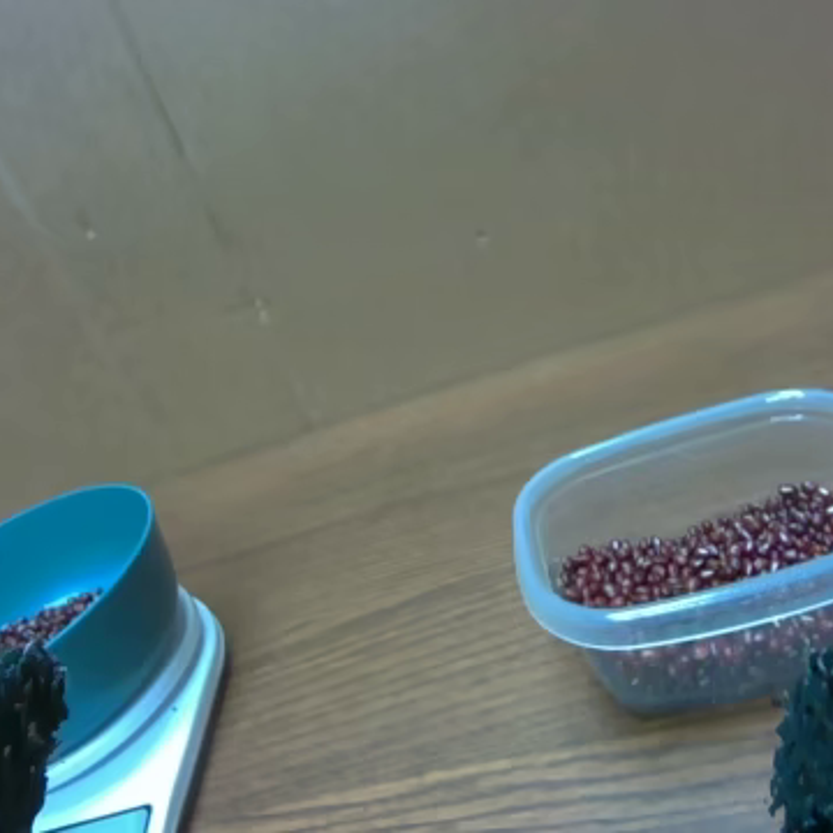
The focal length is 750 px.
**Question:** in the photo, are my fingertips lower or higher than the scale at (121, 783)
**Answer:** In the photo, the fingertips appear higher than the scale at (121, 783).

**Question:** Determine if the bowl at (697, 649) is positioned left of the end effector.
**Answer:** No.

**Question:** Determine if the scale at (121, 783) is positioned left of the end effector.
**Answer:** Yes.

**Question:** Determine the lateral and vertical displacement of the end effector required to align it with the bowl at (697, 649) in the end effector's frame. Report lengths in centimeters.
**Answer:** It's 9.7cm right and 12.2cm down in the gripper's frame.

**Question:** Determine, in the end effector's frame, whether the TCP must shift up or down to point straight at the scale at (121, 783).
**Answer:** Move down.

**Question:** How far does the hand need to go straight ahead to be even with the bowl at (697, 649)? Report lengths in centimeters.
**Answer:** That'd be 14.4cm.

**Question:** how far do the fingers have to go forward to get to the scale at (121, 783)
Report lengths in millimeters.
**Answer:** 170mm or so.

